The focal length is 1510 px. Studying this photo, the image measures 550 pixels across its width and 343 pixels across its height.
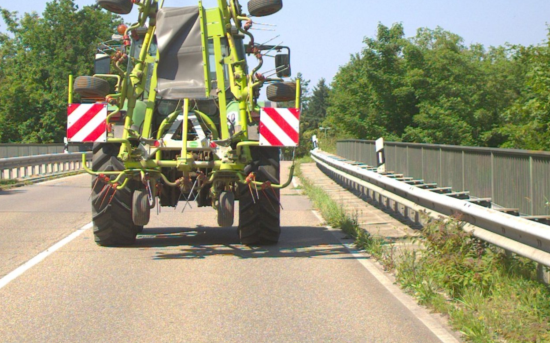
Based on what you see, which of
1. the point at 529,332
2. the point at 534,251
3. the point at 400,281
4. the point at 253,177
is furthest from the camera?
the point at 253,177

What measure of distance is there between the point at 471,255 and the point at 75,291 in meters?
3.42

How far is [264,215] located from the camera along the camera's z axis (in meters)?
17.9

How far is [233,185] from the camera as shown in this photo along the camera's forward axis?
60.1ft

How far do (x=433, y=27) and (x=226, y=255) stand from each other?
58106 mm

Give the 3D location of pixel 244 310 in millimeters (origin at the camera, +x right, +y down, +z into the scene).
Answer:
(-242, 1087, 11894)

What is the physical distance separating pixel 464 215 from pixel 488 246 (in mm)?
649

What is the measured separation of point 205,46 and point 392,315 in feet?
17.0

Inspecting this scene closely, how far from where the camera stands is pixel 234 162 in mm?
16407

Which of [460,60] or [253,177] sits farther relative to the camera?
[460,60]

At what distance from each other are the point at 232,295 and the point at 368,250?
15.3 feet

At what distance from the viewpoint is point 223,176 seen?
16284 mm

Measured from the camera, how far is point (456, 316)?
37.3ft

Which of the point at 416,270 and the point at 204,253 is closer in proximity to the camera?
the point at 416,270

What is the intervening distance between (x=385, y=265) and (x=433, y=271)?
207cm

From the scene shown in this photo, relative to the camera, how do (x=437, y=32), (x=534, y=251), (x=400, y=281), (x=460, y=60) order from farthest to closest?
(x=437, y=32)
(x=460, y=60)
(x=400, y=281)
(x=534, y=251)

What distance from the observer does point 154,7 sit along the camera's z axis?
16.6 meters

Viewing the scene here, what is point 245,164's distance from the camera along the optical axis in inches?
646

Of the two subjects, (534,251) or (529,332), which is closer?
(529,332)

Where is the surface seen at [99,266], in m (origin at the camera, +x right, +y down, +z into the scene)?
(-1.79, 0.97, 15.37)

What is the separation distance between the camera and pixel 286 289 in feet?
44.0

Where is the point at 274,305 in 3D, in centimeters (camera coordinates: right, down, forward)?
(-1, 108, 1225)

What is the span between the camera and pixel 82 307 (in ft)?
39.5
